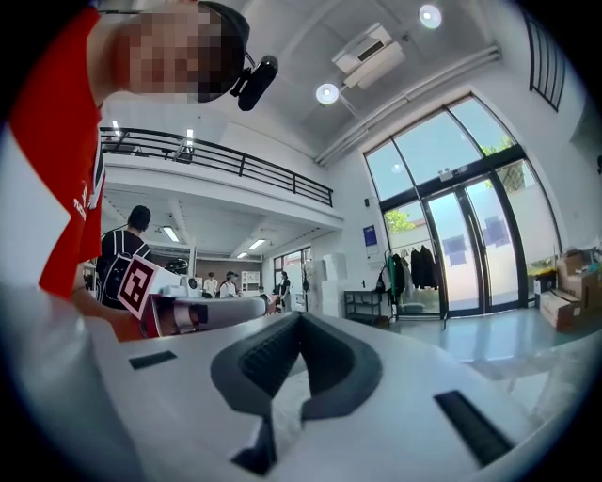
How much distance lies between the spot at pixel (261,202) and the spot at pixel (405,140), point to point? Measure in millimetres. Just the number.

3810

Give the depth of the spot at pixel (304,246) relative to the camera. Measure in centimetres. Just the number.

486.8

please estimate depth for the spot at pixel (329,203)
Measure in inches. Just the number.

156.6

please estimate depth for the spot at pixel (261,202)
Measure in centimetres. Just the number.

255.3

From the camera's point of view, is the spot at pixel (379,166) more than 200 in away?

Nope.

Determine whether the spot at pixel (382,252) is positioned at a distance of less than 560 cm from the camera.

Yep.

